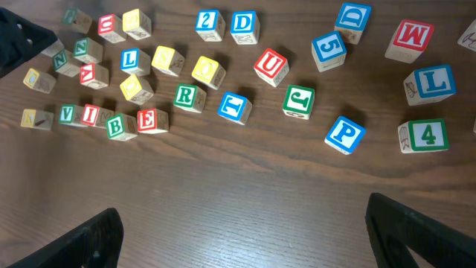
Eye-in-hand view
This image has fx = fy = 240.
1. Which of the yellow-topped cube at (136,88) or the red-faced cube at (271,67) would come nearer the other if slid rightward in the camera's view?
the yellow-topped cube
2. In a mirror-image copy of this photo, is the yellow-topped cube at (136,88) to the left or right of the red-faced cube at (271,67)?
right
